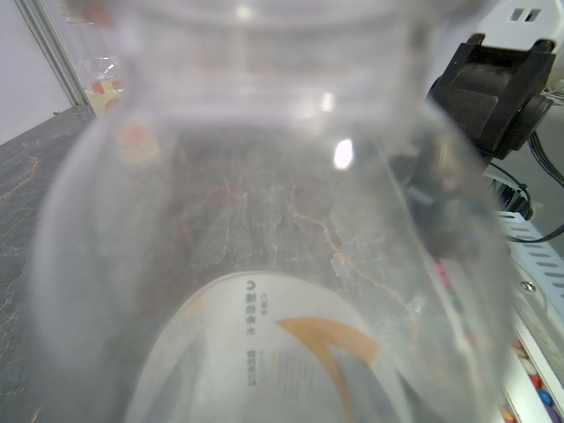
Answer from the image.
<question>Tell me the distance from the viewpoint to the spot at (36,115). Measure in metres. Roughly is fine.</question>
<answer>roughly 0.50 metres</answer>
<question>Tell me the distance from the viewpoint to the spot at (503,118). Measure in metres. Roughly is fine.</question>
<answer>roughly 0.19 metres</answer>
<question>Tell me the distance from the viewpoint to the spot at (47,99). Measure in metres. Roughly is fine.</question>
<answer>roughly 0.53 metres</answer>
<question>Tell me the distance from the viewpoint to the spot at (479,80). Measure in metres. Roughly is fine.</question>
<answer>roughly 0.20 metres</answer>
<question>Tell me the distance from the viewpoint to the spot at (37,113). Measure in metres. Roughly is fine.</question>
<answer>roughly 0.51 metres</answer>
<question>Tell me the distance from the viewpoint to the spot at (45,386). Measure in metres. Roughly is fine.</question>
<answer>roughly 0.16 metres</answer>
